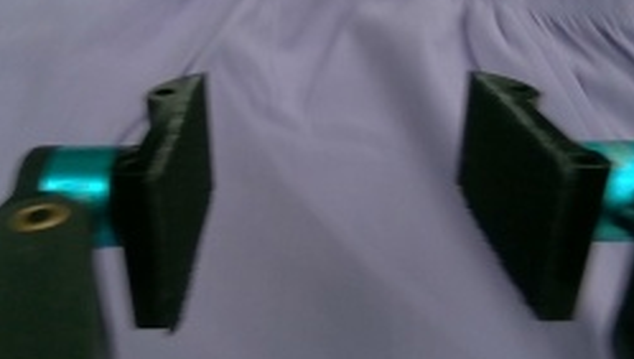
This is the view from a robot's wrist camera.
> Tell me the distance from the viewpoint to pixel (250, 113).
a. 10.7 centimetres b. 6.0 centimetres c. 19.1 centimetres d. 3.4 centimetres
c
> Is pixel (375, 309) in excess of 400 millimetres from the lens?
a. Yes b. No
b
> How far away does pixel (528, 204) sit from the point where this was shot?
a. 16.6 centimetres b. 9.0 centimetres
b
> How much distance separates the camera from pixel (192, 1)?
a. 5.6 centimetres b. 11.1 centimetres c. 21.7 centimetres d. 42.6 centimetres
c
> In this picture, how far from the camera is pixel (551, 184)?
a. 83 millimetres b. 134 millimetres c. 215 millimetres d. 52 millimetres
a
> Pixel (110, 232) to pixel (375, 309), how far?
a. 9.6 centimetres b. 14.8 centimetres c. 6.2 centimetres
a
